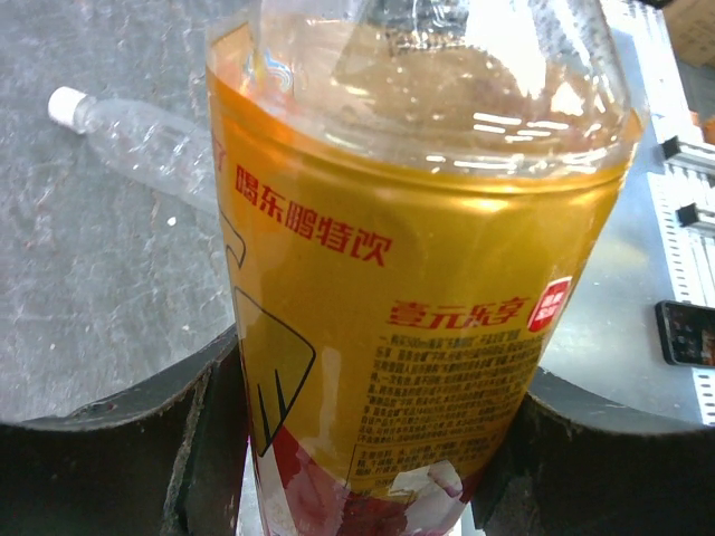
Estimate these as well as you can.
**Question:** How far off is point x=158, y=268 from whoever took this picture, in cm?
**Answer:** 37.7

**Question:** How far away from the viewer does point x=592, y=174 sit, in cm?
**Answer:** 5.7

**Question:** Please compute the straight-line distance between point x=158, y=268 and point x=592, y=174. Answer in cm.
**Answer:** 38.2

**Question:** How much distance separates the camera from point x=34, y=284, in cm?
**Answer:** 34.3

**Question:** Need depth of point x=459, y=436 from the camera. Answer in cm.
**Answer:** 8.0

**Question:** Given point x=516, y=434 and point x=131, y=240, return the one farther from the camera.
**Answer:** point x=131, y=240

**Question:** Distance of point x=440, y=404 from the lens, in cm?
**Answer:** 7.3

